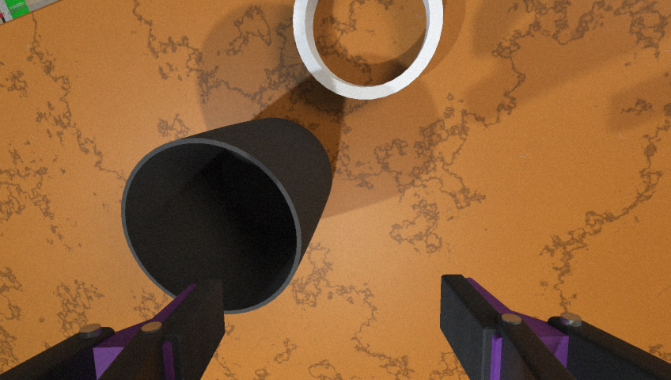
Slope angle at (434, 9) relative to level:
0°
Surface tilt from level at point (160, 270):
90°
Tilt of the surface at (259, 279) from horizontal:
89°
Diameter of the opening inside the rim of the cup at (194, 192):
91 mm
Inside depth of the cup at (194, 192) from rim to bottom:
105 mm
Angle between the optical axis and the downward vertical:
20°
